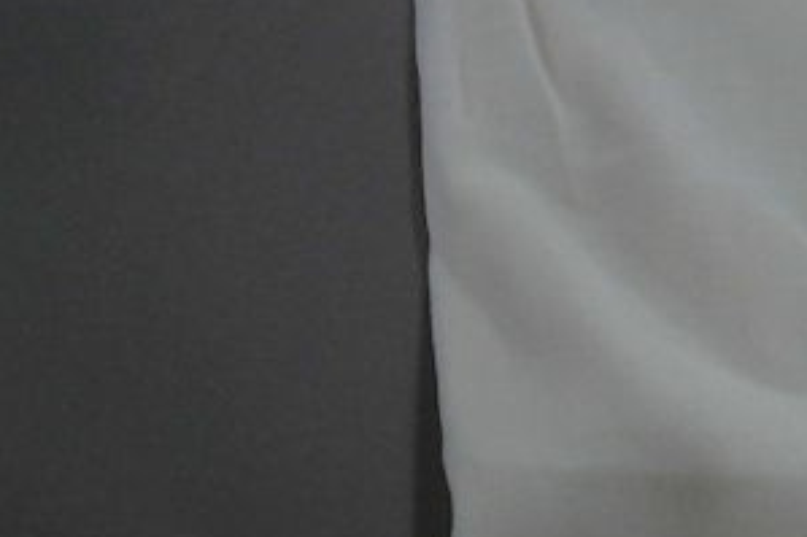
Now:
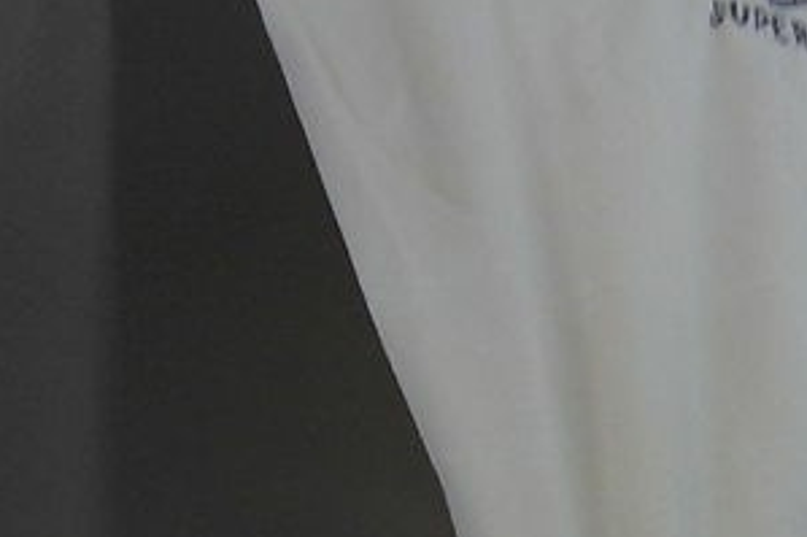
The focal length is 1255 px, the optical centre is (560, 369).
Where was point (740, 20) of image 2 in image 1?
out of view
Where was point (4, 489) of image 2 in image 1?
out of view
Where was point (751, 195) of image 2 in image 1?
out of view
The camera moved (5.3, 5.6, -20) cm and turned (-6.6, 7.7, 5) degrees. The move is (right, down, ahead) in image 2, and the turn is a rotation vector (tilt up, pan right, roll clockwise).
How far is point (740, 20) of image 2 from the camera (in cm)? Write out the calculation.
In image 1: out of view, so can't triangulate
Depth ≈ 38.4 cm
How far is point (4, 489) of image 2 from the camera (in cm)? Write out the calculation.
In image 1: out of view, so can't triangulate
Depth ≈ 35.1 cm
